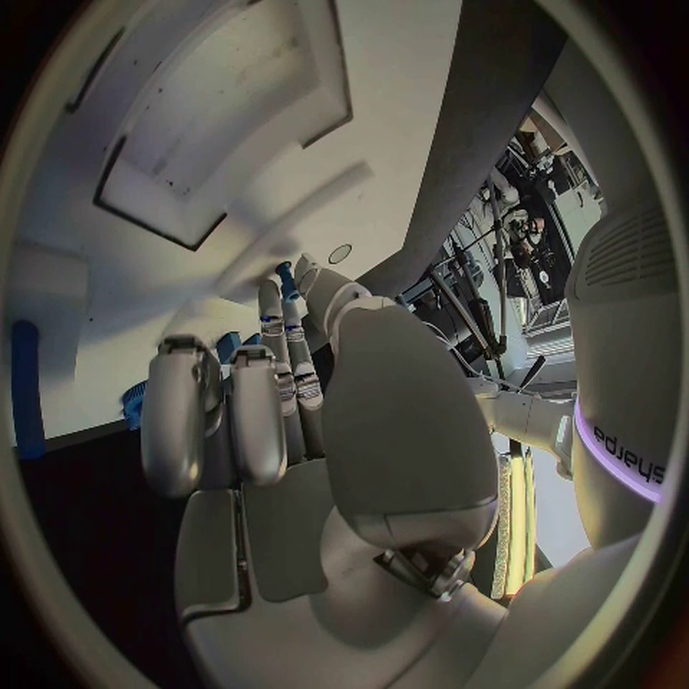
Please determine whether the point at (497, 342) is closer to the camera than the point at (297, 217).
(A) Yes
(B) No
(B)
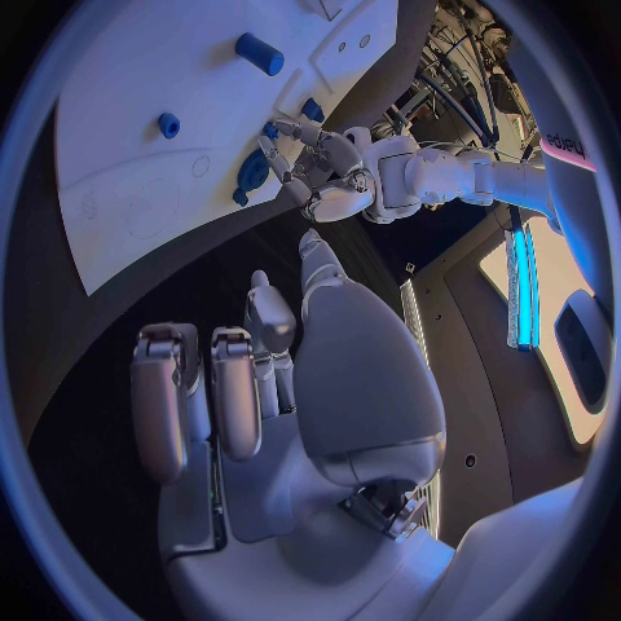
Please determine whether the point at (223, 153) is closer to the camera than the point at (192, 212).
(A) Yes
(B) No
(A)
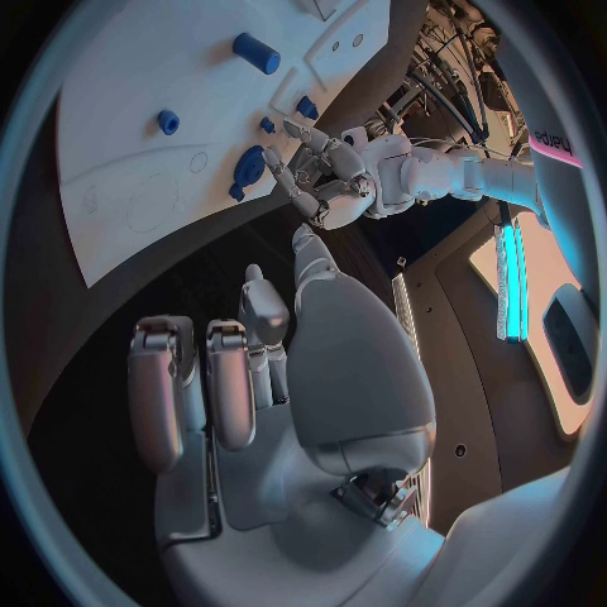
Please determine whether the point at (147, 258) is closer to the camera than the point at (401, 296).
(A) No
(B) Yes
(B)
